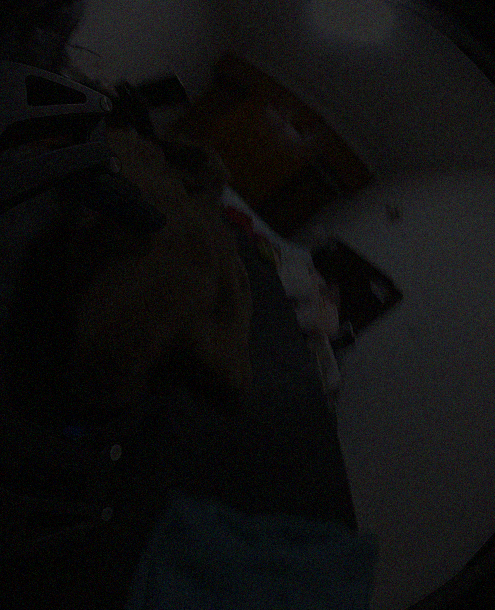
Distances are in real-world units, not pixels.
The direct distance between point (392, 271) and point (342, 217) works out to 192 centimeters.
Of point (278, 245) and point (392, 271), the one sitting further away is point (278, 245).
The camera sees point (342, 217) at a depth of 281 centimeters.
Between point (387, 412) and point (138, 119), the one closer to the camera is point (138, 119).
